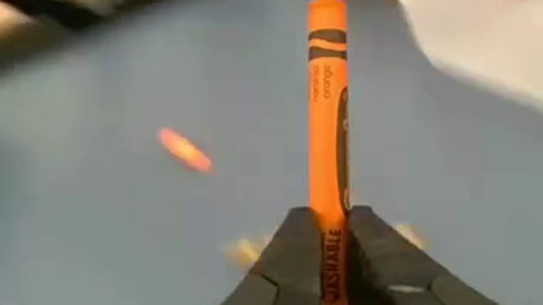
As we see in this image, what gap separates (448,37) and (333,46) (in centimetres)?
16.9

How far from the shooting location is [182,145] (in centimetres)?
30.3

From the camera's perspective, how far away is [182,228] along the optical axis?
0.272 metres

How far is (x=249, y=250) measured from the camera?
24.2 cm

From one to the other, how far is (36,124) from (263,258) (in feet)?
1.233

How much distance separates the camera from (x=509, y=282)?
190 mm

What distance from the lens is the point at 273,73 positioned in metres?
0.331

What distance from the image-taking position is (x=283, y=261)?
3.14 inches

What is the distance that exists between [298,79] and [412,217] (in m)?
0.128

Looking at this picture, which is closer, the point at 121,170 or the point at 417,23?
the point at 417,23

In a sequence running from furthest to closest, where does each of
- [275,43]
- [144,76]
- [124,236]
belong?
1. [144,76]
2. [275,43]
3. [124,236]

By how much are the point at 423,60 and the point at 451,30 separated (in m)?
0.039

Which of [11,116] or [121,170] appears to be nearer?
[121,170]

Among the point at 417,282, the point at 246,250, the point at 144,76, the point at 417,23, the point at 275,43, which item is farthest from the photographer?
the point at 144,76

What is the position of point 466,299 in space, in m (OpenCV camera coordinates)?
(0.027, 0.020, 0.067)

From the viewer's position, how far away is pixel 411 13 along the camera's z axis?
0.260 metres

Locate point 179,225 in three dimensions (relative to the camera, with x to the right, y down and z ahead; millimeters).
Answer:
(-50, 40, 274)

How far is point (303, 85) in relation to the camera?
31.2 centimetres

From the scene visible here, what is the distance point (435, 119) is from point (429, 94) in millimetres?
19

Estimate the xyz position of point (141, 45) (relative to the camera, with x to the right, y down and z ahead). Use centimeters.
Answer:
(-10.9, -9.0, 42.3)

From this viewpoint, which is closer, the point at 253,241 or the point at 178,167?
the point at 253,241

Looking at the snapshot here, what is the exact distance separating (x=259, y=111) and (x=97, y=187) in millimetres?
115

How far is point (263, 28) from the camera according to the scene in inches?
14.58
